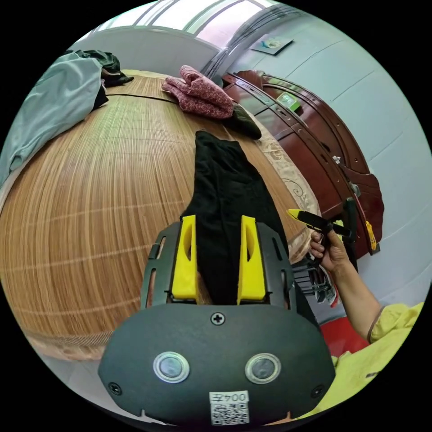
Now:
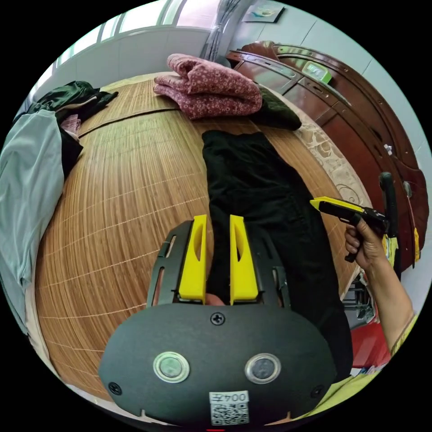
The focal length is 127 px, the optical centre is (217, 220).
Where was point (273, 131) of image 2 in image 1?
[239, 137]
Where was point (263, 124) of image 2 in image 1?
[231, 129]
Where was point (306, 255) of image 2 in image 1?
[246, 190]
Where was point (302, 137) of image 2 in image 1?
[260, 144]
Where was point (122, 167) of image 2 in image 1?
[135, 119]
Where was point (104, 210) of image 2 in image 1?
[118, 132]
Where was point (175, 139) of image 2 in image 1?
[171, 117]
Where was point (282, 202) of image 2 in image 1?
[231, 161]
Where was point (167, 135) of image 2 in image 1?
[166, 114]
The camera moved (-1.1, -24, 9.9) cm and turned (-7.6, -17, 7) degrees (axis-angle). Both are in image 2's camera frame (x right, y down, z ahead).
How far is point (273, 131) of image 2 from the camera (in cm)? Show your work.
In image 1: (239, 137)
Lens distortion: too large to triangulate
Depth by eye ≈ 46.0 cm
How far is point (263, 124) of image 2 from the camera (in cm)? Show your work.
In image 1: (231, 129)
Lens distortion: too large to triangulate
Depth by eye ≈ 45.5 cm
